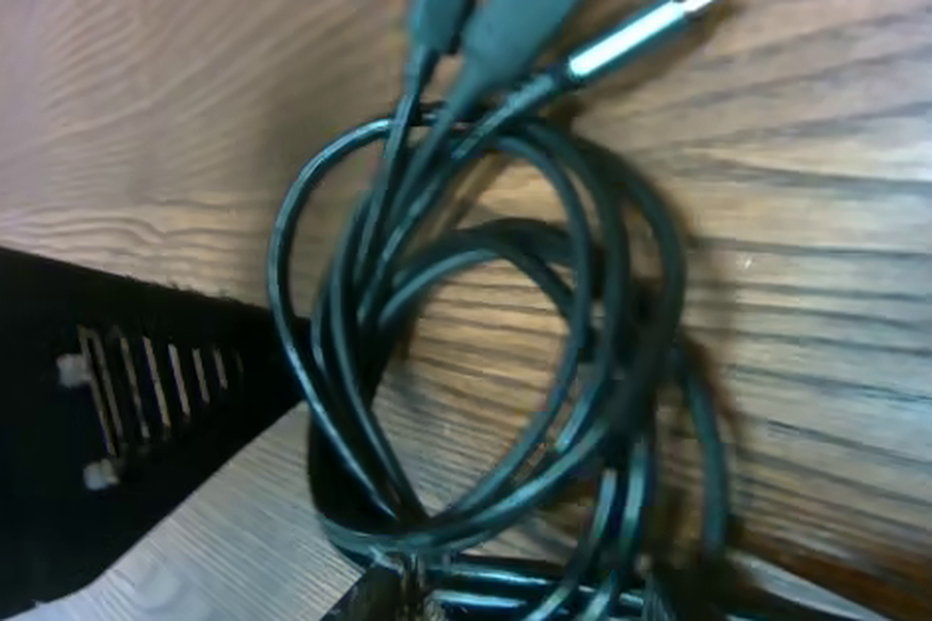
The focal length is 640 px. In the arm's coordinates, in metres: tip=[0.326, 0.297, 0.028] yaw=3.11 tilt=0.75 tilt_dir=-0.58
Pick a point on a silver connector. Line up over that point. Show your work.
Silver connector: pixel (618, 48)
Spot straight below the gripper: (636, 537)
Offset right in the picture ≈ -0.007 m
Offset up in the picture ≈ 0.089 m
Picture right, in the arm's axes = (cos(yaw), sin(yaw)) = (cos(3.11), sin(3.11)) = (-1.000, 0.032)
Picture up, in the arm's axes = (-sin(yaw), cos(yaw)) = (-0.032, -1.000)
Move = offset right · picture right + offset up · picture up = -0.007 · (-1.000, 0.032) + 0.089 · (-0.032, -1.000) = (0.004, -0.089) m
Target = tip + move = (0.326, 0.297) + (0.004, -0.089) = (0.330, 0.208) m
Distance to move = √(0.004² + (-0.089)²) = 0.089 m
Lined up to begin with (within 0.02 m)? 0.089 ≥ 0.02, so no
